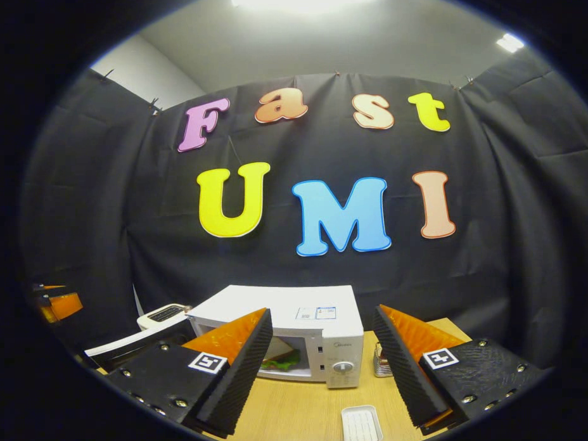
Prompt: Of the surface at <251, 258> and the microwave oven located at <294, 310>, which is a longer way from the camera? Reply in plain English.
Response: When the surface at <251, 258> and the microwave oven located at <294, 310> are compared by camera distance, the farther is the surface at <251, 258>.

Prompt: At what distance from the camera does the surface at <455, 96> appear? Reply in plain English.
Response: The surface at <455, 96> appears at a camera distance of 61.4 cm.

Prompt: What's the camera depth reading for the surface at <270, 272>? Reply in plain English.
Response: From the viewpoint of this photo, the surface at <270, 272> is 71.6 cm away.

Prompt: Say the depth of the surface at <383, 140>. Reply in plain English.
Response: The surface at <383, 140> is at a depth of 69.8 cm.

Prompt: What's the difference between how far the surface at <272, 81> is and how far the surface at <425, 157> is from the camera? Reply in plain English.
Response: From the viewpoint, the surface at <272, 81> is farther than the surface at <425, 157> by approximately 11.0 cm.

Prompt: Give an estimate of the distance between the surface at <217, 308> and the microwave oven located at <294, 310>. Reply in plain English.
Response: The actual distance between the surface at <217, 308> and the microwave oven located at <294, 310> is close to 19.0 cm.

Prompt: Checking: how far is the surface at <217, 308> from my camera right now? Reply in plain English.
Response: Judging by eye, the surface at <217, 308> is 42.7 cm from the camera.

